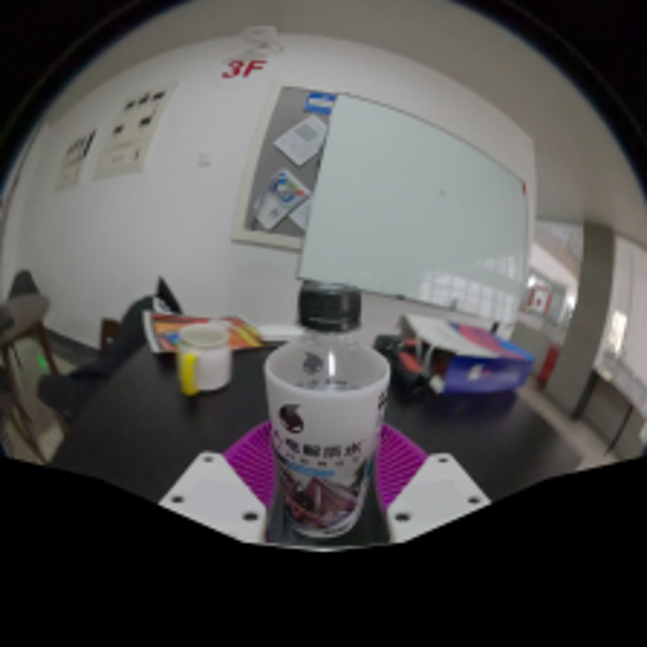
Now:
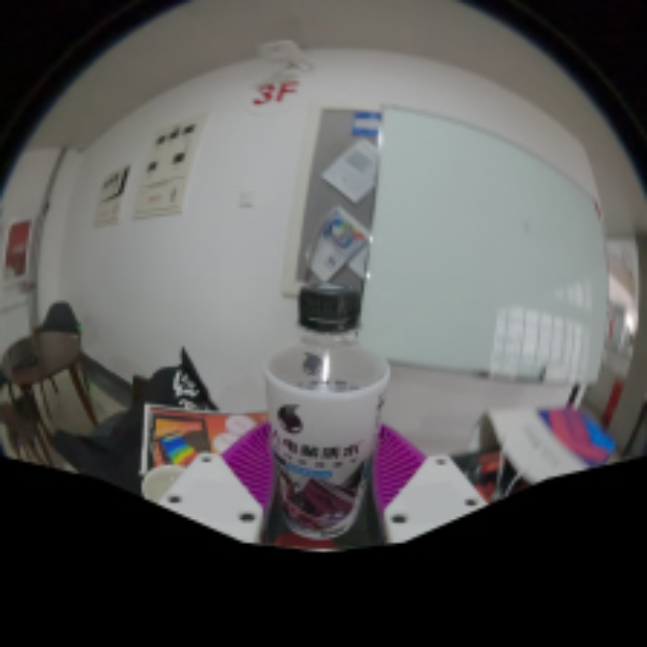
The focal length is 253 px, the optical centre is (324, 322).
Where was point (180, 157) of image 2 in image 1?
[146, 121]
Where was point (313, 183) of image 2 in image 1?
[265, 148]
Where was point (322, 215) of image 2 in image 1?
[270, 175]
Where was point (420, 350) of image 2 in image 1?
[349, 277]
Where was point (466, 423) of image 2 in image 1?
hidden
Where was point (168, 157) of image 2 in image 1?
[135, 121]
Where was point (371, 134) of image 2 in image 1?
[321, 111]
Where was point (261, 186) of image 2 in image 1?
[219, 148]
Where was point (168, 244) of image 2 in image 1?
[128, 200]
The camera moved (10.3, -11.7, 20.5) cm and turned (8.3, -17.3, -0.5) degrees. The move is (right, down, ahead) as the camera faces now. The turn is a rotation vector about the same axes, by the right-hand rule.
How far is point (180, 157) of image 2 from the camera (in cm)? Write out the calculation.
Match in image 1: (146, 121)
Lens distortion: too large to triangulate
Depth ≈ 115.2 cm
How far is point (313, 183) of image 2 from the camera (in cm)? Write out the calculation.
Match in image 1: (265, 148)
Lens distortion: too large to triangulate
Depth ≈ 106.1 cm
